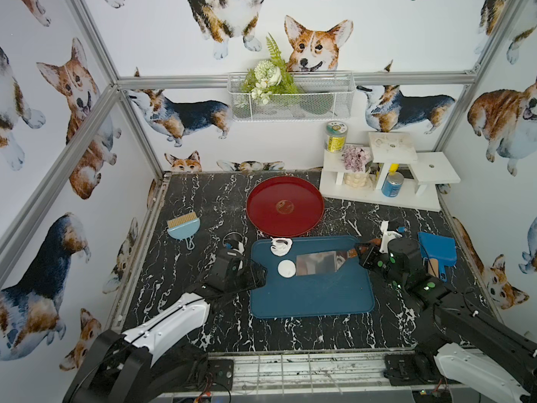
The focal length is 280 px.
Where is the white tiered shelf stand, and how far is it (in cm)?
(390, 171), 108.9 cm
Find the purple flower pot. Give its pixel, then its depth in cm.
(357, 160), 96.7 cm
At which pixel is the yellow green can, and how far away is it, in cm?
(336, 132), 102.5 cm
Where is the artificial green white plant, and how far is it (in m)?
(267, 77), 0.807 m
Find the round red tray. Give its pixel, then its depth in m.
(285, 206), 1.119 m
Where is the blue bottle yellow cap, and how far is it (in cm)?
(392, 184), 108.0 cm
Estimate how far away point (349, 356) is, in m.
0.788
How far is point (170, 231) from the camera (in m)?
1.042
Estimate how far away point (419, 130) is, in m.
1.134
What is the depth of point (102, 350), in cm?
42.9
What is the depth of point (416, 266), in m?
0.625
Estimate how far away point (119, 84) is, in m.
0.934
